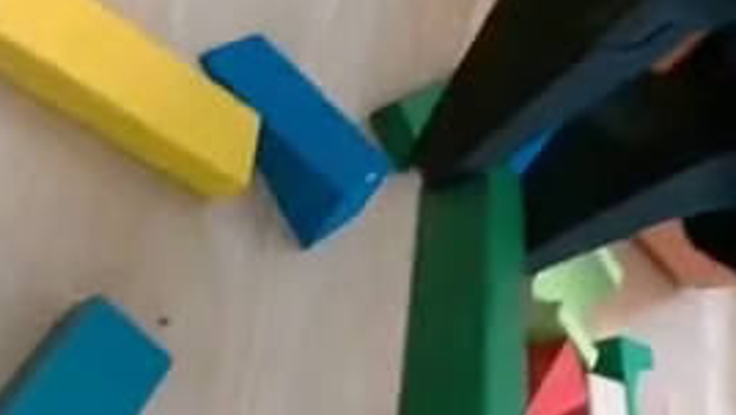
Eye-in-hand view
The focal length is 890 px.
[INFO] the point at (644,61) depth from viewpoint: 16 centimeters
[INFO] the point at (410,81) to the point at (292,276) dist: 11 centimeters
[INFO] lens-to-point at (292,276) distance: 27 centimeters
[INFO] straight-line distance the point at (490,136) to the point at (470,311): 4 centimeters
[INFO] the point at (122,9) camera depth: 26 centimeters
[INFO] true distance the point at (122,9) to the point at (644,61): 15 centimeters
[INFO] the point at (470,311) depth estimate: 14 centimeters
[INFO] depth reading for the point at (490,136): 16 centimeters
